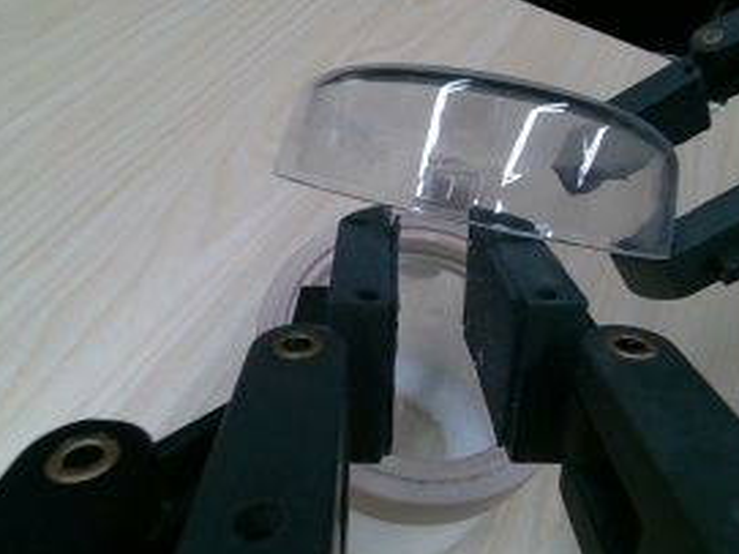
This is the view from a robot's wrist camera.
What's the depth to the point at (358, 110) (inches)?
I'd estimate 3.7 in.
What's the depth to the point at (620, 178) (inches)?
I'd estimate 3.6 in.
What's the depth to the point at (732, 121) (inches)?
I'd estimate 14.4 in.
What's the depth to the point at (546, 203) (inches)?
I'd estimate 3.5 in.
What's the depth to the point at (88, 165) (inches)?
I'd estimate 11.3 in.
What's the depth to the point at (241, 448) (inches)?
I'd estimate 2.3 in.
